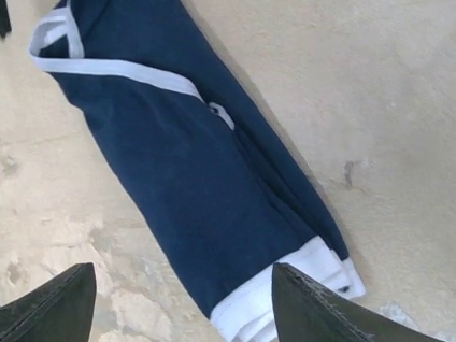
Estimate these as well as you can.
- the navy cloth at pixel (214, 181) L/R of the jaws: right
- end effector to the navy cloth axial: 75 millimeters
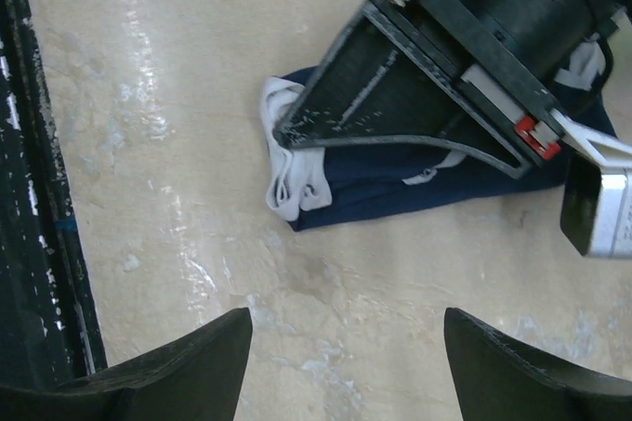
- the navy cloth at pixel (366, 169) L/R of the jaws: right
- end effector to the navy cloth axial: 92 millimeters
